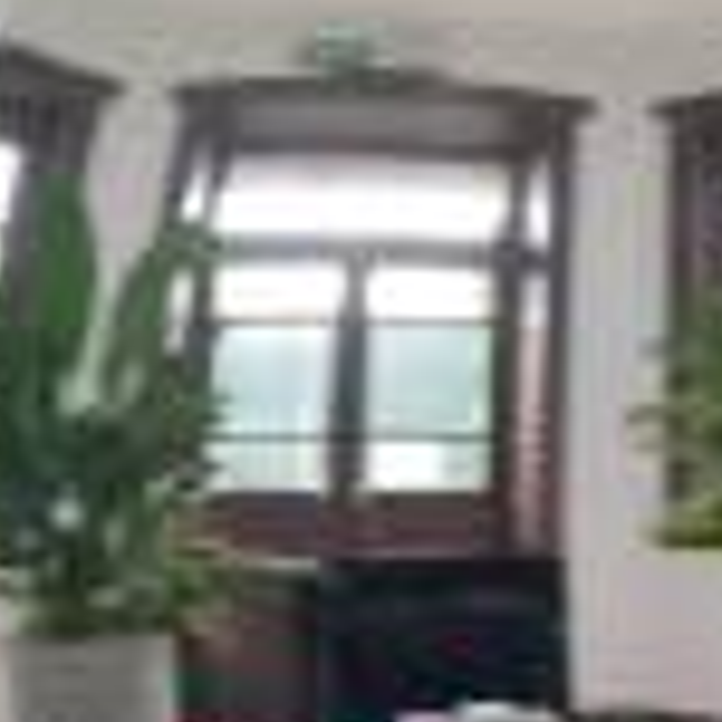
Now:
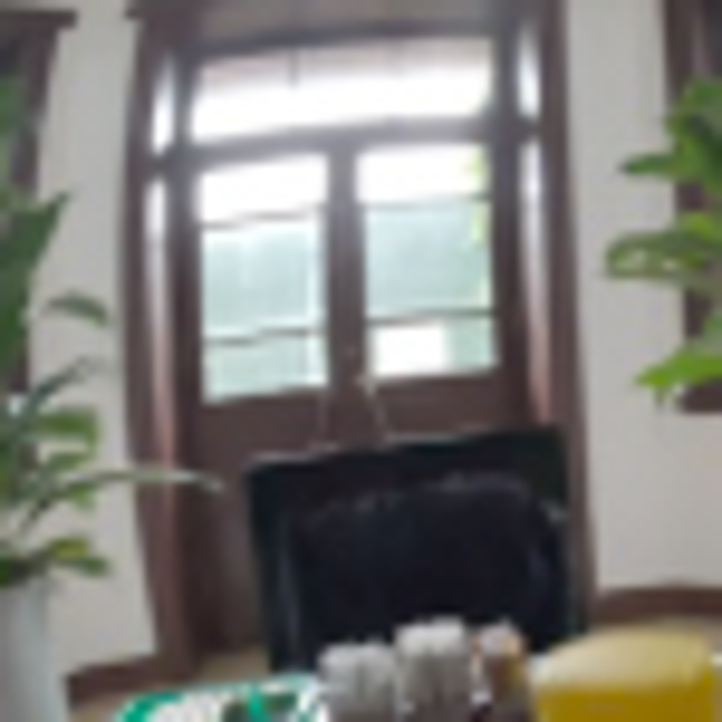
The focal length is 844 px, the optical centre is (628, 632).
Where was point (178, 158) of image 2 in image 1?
[203, 250]
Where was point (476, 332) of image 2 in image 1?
[468, 455]
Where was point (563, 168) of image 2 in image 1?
[563, 302]
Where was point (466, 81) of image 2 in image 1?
[480, 207]
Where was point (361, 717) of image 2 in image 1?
out of view
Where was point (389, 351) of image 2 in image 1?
[386, 464]
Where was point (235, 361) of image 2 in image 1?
[241, 456]
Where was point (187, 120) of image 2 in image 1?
[215, 212]
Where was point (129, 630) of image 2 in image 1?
hidden
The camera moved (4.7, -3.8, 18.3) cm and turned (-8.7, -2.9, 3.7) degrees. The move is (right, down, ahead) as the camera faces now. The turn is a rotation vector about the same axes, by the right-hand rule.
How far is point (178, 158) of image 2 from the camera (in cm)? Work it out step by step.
Match in image 1: (203, 250)
Lens distortion: too large to triangulate
Estimated depth: about 285.2 cm
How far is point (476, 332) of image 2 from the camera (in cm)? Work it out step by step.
Match in image 1: (468, 455)
Lens distortion: too large to triangulate
Estimated depth: about 351.0 cm
